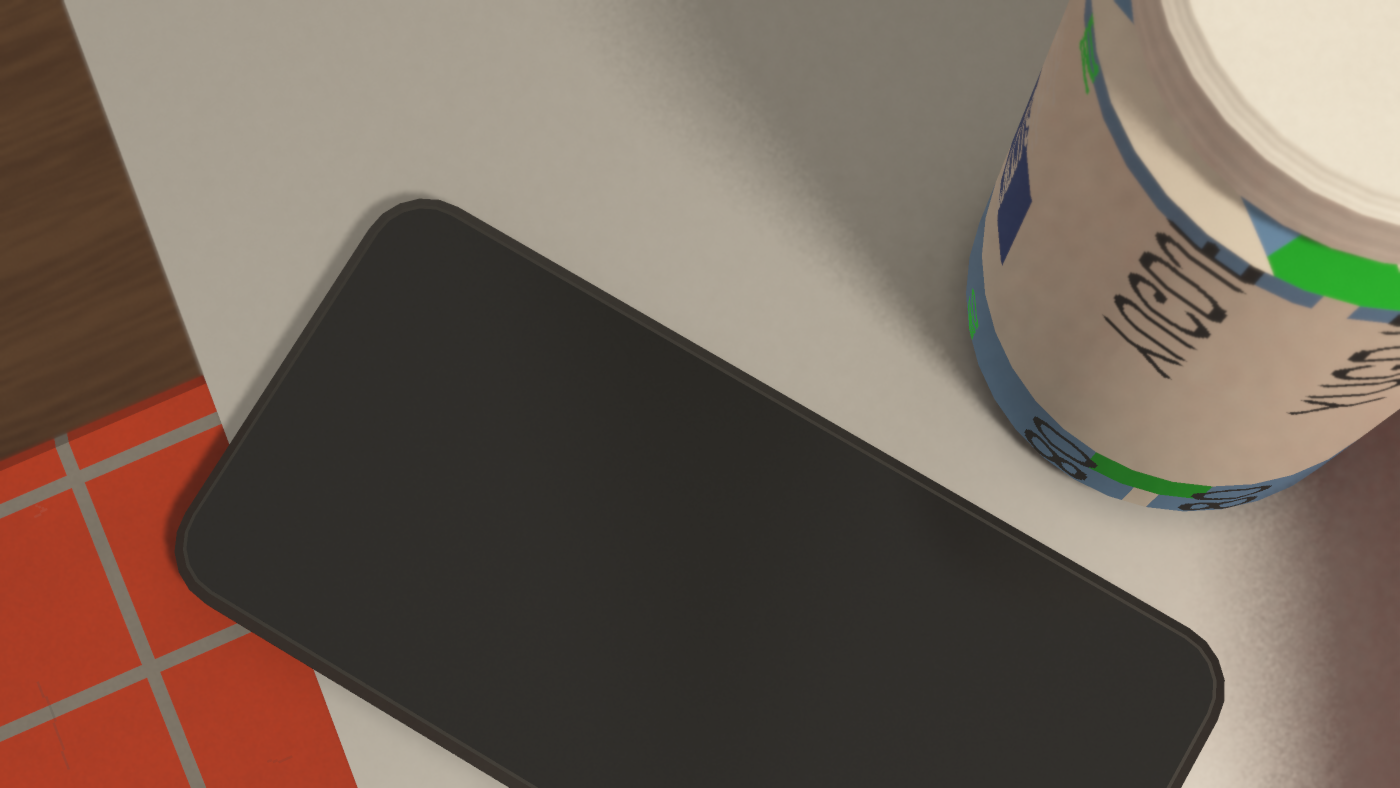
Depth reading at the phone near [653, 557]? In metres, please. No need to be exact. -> 0.34
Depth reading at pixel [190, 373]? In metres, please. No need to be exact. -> 1.00
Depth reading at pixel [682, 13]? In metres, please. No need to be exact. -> 0.37
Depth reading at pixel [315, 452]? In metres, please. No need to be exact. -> 0.35
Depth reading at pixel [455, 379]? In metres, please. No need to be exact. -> 0.35
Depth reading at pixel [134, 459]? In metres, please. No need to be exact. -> 0.36
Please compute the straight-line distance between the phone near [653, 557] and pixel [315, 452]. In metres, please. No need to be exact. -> 0.05
